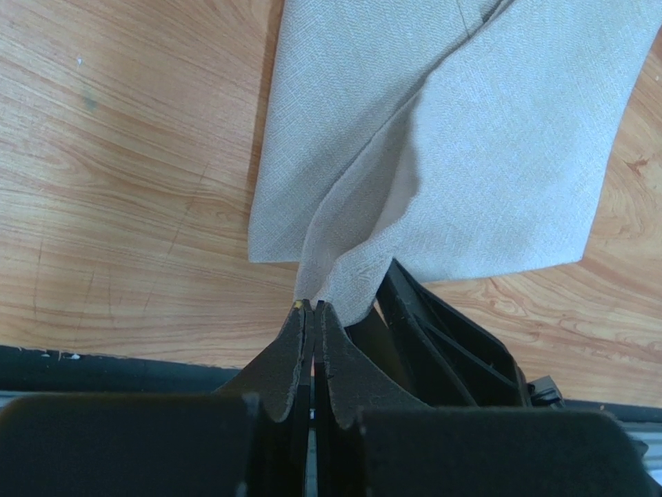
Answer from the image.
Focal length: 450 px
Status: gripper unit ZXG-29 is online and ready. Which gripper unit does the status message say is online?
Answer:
The status message says gripper unit ZXG-29 is online.
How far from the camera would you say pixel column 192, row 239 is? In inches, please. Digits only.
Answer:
7.8
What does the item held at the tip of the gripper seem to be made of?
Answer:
Woven fabric
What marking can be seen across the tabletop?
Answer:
The tabletop has a pattern of wavy grain lines.
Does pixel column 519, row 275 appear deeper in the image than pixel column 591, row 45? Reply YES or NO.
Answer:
YES.
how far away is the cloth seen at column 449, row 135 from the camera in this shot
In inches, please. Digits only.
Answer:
8.8
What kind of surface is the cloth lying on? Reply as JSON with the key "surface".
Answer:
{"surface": "wood-look tabletop"}
